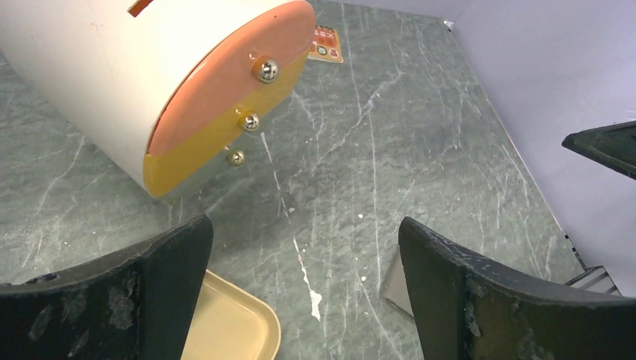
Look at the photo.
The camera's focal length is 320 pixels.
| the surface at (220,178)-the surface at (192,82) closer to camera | the surface at (192,82) |
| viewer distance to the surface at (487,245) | 58.6 cm |
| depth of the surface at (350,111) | 59.3 cm |
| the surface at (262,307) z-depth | 36.4 cm |
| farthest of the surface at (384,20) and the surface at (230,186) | the surface at (384,20) |
